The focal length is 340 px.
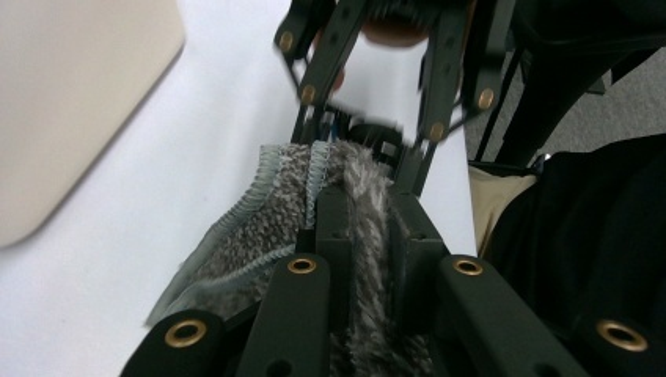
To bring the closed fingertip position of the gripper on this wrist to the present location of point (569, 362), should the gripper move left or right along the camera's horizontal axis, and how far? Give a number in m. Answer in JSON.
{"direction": "right", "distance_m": 0.022}

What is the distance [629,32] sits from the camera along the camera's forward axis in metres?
0.33

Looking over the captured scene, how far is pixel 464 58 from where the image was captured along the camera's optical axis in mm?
146

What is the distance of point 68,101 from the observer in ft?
0.73

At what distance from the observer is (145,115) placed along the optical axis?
0.955 ft

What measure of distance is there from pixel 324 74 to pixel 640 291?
12.06 inches

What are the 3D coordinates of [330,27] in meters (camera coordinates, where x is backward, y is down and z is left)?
(-0.134, -0.064, 0.001)

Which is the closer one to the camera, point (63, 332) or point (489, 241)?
point (63, 332)

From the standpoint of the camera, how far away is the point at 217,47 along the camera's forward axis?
1.076ft

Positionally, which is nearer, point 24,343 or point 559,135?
point 24,343

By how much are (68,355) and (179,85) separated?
0.22 m

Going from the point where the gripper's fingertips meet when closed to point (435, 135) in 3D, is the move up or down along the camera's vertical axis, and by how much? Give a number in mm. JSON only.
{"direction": "up", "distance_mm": 28}

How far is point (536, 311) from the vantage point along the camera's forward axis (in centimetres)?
30.4

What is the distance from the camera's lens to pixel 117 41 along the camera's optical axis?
0.795 feet

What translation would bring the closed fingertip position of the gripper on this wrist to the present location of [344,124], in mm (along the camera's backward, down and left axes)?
(-41, -36, 4)

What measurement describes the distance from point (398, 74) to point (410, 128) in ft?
0.20

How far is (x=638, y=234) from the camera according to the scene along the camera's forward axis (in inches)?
11.47

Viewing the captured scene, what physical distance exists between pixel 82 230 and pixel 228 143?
4.85 inches

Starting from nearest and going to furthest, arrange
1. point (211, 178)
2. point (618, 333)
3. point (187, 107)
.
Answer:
1. point (618, 333)
2. point (211, 178)
3. point (187, 107)

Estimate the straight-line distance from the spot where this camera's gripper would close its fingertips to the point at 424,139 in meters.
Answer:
0.04

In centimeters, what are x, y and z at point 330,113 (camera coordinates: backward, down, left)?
(-15.1, -3.3, 0.1)

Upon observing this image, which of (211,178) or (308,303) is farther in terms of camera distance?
(211,178)

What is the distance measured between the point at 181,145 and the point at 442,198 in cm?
21.7

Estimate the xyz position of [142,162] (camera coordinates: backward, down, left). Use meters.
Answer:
(-0.272, -0.021, 0.153)

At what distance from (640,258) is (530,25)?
231mm

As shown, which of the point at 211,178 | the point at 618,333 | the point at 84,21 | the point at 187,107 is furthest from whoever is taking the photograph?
the point at 187,107

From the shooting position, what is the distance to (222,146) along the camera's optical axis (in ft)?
0.93
